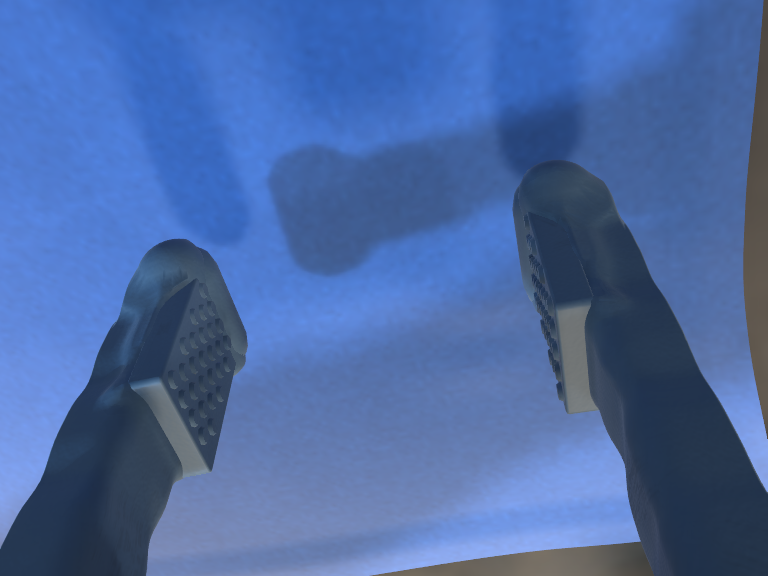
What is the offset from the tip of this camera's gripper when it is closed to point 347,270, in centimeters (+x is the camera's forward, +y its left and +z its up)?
(3.1, 0.6, 0.1)

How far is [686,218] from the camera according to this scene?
0.158 metres

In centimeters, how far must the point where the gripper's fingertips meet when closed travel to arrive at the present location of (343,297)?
3.6

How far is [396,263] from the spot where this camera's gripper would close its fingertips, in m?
0.030

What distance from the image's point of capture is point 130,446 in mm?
99

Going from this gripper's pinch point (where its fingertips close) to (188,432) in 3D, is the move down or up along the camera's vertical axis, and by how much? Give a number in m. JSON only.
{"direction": "down", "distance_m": 0.026}

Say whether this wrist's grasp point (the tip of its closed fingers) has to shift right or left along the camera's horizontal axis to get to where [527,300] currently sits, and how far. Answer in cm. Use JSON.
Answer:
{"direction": "right", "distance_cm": 3.8}

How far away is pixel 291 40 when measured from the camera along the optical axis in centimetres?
13.8

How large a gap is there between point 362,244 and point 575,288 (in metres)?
0.073

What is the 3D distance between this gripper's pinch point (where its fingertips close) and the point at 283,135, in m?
0.038

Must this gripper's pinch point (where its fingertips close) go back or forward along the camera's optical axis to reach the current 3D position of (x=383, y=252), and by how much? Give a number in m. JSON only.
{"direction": "forward", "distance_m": 0.028}

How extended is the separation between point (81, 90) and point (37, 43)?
0.038ft

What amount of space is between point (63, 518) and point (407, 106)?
0.100 meters

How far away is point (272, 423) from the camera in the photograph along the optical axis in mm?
194

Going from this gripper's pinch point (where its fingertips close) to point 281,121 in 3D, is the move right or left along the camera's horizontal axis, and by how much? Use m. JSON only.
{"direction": "left", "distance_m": 0.019}

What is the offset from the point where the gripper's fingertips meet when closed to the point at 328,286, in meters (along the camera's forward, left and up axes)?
(0.033, 0.011, -0.003)

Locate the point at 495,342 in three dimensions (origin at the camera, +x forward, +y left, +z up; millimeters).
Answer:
(178, -29, -14)

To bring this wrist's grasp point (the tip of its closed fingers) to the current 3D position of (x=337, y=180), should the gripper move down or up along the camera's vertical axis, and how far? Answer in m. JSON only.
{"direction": "up", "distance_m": 0.021}

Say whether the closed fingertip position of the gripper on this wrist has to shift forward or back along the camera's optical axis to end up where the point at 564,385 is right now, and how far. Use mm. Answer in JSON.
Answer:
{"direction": "back", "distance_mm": 32}

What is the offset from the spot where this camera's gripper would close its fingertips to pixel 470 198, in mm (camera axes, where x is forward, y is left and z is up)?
(21, -22, 17)
